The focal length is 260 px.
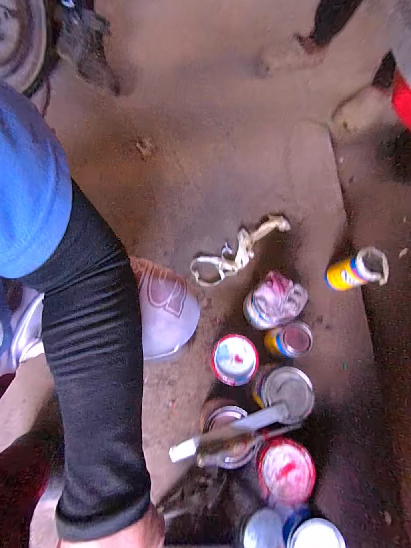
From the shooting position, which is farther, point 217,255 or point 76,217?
point 217,255

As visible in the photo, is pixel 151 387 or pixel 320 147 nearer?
pixel 151 387

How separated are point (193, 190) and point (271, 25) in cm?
87.4

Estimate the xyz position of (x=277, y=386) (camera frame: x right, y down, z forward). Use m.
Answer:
(0.143, 0.229, 0.526)

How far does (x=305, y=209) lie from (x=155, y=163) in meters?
0.497

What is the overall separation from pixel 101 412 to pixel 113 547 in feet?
0.276

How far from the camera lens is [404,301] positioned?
1.027 metres

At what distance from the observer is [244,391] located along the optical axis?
62.5 centimetres

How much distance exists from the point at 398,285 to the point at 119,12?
59.79 inches

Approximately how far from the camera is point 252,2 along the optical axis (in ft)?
3.588

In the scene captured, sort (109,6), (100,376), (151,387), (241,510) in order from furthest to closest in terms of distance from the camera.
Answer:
(109,6) → (151,387) → (241,510) → (100,376)

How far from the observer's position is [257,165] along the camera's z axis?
0.872 meters

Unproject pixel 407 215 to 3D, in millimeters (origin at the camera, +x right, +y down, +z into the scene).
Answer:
(755, -217, 1036)

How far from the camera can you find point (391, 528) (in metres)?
0.599

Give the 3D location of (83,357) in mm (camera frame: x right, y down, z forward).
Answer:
(-111, 76, 223)

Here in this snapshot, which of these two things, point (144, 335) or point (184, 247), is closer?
point (144, 335)

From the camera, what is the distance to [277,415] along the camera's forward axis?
510 millimetres

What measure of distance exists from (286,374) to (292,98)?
94.6cm

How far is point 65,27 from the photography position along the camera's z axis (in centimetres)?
79.1

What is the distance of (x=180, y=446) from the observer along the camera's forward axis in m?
0.483

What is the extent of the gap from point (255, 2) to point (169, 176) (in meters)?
0.878

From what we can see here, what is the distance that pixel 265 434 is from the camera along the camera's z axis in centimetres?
49.4

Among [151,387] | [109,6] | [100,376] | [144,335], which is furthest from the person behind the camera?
[109,6]
